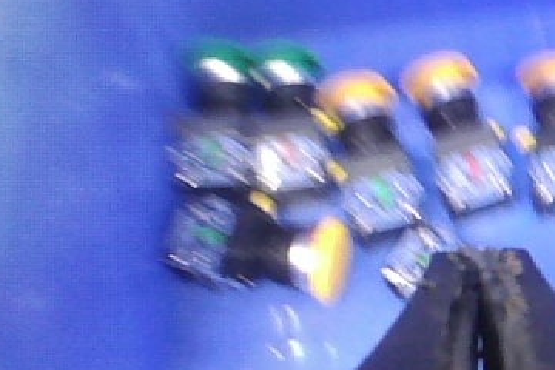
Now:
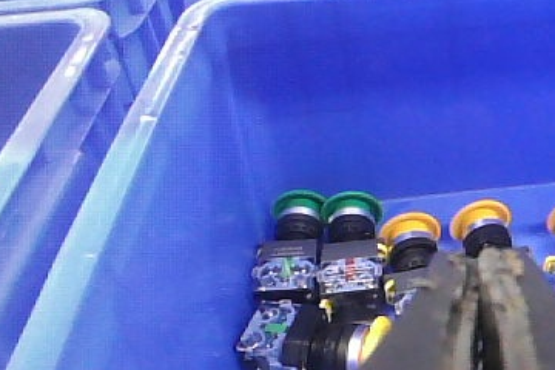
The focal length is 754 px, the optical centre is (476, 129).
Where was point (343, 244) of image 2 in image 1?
[277, 117]
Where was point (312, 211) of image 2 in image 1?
[235, 76]
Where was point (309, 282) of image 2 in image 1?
[244, 174]
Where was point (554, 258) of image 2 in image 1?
[527, 134]
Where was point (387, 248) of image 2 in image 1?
[333, 123]
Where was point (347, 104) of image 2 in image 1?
out of view
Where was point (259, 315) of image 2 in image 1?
[190, 217]
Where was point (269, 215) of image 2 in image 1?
[181, 74]
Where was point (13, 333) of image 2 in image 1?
out of view
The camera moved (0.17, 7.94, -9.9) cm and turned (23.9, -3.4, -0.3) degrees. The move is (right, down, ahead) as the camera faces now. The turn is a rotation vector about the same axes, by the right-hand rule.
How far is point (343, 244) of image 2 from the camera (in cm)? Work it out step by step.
In image 1: (277, 117)
Lens distortion: small
Without the rotation = (277, 117) rotated by (-23.9, 3.4, 0.3) degrees = (309, 446)
Shift in y = 446 - 244 = 202 px
Pixels from centre = 446 - 129 = 317 px
Depth = (focal length * move down - pixels from centre * move ahead) / shift = (754 * 7.94 - 317 * (-9.9)) / 202 = (5986.76 - (-3138.3)) / 202 = 9125.06 / 202 = 45.2 cm
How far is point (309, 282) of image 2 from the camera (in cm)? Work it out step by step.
In image 1: (244, 174)
Lens distortion: small
Without the rotation = (244, 174) rotated by (-23.9, 3.4, 0.3) degrees = (267, 513)
Shift in y = 513 - 282 = 231 px
Pixels from centre = 513 - 129 = 384 px
Depth = (focal length * move down - pixels from centre * move ahead) / shift = (754 * 7.94 - 384 * (-9.9)) / 231 = (5986.76 - (-3801.6)) / 231 = 9788.36 / 231 = 42.4 cm
